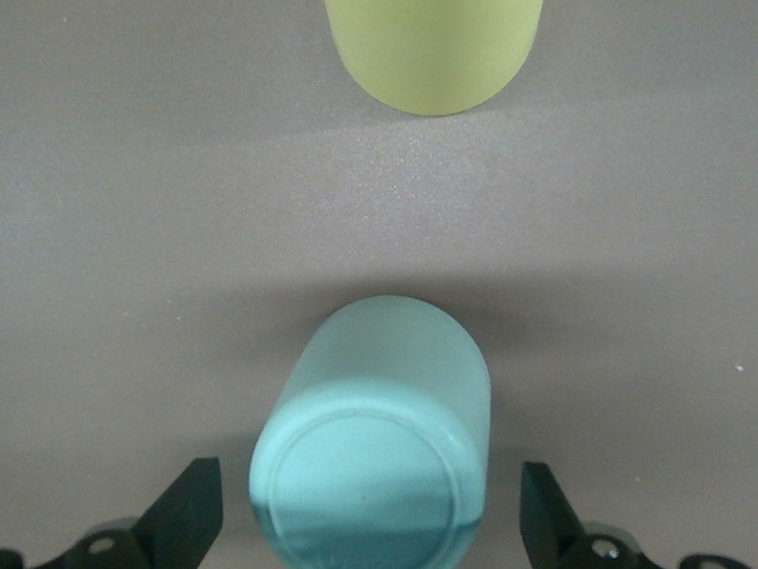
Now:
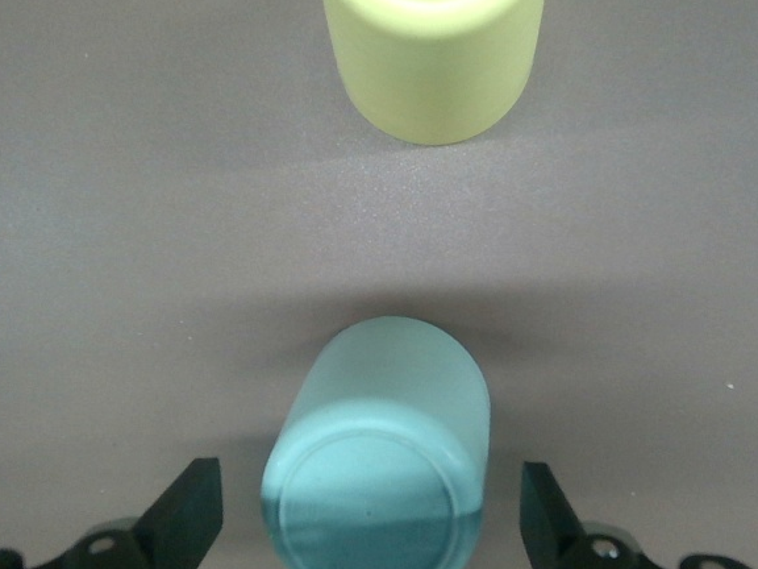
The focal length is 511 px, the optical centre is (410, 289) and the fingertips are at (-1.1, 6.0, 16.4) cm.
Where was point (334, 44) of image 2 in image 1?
[328, 5]
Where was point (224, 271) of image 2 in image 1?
[213, 248]
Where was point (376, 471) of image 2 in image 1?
[372, 454]
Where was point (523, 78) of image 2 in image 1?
[526, 44]
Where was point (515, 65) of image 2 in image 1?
[518, 27]
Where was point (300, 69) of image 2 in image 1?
[292, 34]
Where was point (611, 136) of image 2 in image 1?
[619, 106]
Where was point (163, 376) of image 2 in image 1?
[153, 359]
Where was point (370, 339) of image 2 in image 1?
[366, 317]
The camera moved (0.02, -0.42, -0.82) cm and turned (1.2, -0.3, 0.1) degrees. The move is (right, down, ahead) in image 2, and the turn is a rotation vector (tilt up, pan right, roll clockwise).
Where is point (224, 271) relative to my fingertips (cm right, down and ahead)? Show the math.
In image 1: (213, 248)
Lens distortion: small
Without the rotation = (213, 248) rotated by (-1.2, 0.3, -0.1) degrees = (216, 259)
Parallax in y = 259 - 271 = -12 px
Pixels from centre = 259 - 289 = -30 px
Depth = (focal length × move down - pixels from centre × move ahead) / parallax = (511 × (-0.42) - (-30) × (-0.82)) / (-12) = (-214.62 - 24.6) / (-12) = -239.22 / (-12) = 19.9 cm
Right of the camera = (x - centre x) × depth / focal length = (224 - 410) × 19.9 / 511 = -7.2 cm
Down from the camera = (y - centre y) × depth / focal length = (271 - 289) × 19.9 / 511 = -0.7 cm
From the fingertips = (right, down, depth) - fingertips = (-7.2, -0.7, 19.9) - (-1.1, 6.0, 16.4) = (-6.1, -6.7, 3.5) cm
Would the fingertips close on that exact spot? no
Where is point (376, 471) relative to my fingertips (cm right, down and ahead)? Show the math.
In image 1: (372, 454)
Lens distortion: small
Without the rotation = (372, 454) rotated by (-1.2, 0.3, -0.1) degrees = (375, 466)
Parallax in y = 466 - 471 = -5 px, too small to triangulate
Depth ≈ 12.1 cm
Right of the camera = (x - centre x) × depth / focal length = (376 - 410) × 12.1 / 511 = -0.8 cm
Down from the camera = (y - centre y) × depth / focal length = (471 - 289) × 12.1 / 511 = 4.3 cm
From the fingertips = (right, down, depth) - fingertips = (-0.8, 4.3, 12.1) - (-1.1, 6.0, 16.4) = (0.3, -1.7, -4.3) cm
Would the fingertips close on that exact spot? no
